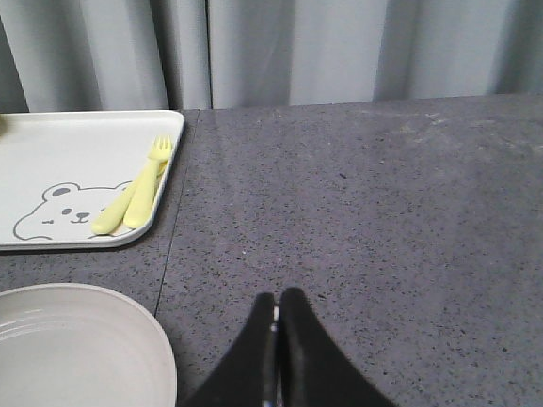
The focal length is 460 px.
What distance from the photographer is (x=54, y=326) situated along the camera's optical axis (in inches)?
13.03

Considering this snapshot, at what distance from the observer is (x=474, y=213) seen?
1.426ft

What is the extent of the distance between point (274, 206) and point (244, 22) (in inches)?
10.76

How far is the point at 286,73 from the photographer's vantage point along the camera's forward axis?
0.651m

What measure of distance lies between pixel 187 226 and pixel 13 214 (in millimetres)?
168

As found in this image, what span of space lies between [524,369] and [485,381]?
0.094 ft

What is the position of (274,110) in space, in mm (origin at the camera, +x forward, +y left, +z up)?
(642, -4, 129)

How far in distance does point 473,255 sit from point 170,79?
456 millimetres

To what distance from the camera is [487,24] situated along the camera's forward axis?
616 mm

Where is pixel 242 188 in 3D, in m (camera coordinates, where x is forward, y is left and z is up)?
(0.481, 0.030, 0.016)

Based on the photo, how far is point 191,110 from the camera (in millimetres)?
646

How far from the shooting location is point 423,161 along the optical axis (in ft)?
1.697

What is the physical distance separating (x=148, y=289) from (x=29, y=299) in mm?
82

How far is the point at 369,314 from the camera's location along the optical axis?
1.112 ft

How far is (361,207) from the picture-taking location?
0.448m

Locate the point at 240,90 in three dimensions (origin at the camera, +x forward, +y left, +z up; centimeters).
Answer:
(64.6, 4.3, 15.8)

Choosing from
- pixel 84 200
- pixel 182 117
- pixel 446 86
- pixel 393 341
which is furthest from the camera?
pixel 446 86

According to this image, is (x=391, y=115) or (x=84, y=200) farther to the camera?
(x=391, y=115)

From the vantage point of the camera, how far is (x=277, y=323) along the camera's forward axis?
9.5cm

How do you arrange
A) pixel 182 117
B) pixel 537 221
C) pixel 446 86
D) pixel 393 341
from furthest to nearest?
pixel 446 86 > pixel 182 117 > pixel 537 221 > pixel 393 341

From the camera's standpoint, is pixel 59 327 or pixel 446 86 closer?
pixel 59 327

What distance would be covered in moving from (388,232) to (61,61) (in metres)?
0.494

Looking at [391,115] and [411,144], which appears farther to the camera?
[391,115]
